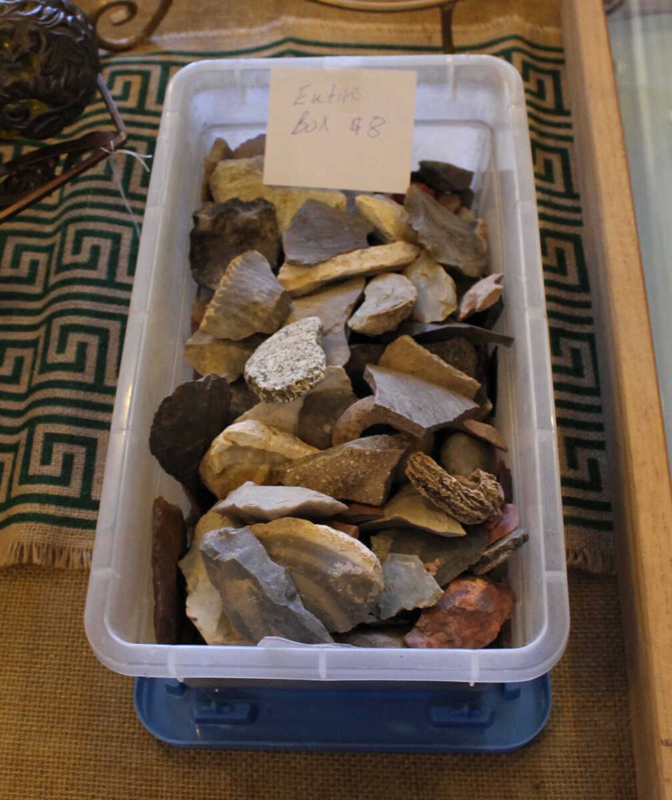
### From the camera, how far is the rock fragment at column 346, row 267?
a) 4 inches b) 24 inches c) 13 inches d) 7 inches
b

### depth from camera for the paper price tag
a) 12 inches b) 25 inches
b

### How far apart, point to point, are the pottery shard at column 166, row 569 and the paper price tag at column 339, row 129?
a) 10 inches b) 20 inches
a

